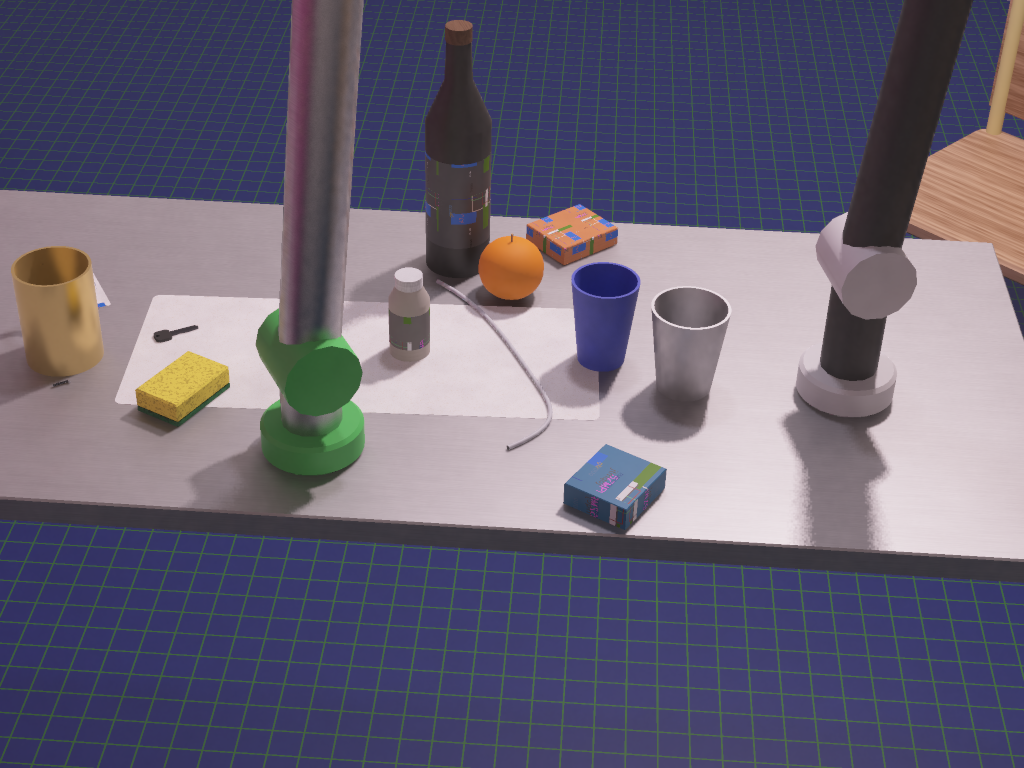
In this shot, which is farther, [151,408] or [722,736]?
[722,736]

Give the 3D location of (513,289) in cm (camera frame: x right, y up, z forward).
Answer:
(0.2, 10.7, 190.5)

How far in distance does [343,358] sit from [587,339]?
0.31m

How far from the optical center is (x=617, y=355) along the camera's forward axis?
181.7 cm

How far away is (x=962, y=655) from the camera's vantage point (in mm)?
2673

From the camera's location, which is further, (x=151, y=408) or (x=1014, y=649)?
(x=1014, y=649)

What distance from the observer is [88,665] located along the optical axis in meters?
2.61

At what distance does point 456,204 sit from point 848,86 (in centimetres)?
269.7

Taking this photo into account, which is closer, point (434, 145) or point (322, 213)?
point (322, 213)

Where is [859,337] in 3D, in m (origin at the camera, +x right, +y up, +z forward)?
(0.359, 0.048, 1.730)

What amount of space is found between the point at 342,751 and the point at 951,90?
2695 mm

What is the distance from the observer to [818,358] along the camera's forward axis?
1.79 meters

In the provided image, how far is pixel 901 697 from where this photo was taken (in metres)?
2.60

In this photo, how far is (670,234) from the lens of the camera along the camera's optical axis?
207.1cm

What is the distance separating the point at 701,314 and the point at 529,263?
22.1 cm

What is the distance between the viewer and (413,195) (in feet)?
12.64

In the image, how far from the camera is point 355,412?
1697 millimetres
